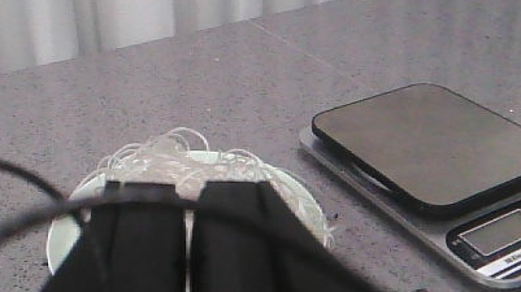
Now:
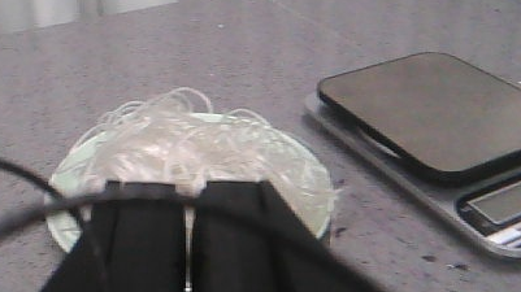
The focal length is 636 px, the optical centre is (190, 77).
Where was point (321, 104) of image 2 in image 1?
[315, 138]
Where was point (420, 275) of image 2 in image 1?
out of view
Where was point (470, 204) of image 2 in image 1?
[461, 237]
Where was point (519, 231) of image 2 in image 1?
[507, 262]
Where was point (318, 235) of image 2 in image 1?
hidden
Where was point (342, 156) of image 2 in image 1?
[336, 189]
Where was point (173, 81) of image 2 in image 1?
[171, 117]
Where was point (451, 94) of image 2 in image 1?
[441, 126]
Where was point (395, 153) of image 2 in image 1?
[387, 187]
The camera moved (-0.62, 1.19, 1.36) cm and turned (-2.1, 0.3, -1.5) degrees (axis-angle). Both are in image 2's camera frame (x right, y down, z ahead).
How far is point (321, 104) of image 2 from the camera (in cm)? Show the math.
Same point in image 1: (315, 138)
Lens distortion: small
Without the rotation = (315, 138) rotated by (2.1, -0.3, 1.5) degrees = (310, 118)
Parallax in y = 118 - 104 = 14 px
Pixels from centre = 118 - 77 = 41 px
Depth = (focal length * move down - pixels from centre * move ahead) / parallax = (636 * 1.19 - 41 * 1.36) / 14 = (756.84 - 55.76) / 14 = 701.08 / 14 = 50.1 cm
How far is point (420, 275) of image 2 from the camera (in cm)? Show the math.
Same point in image 1: out of view, so can't triangulate
Depth by eye ~ 36.4 cm
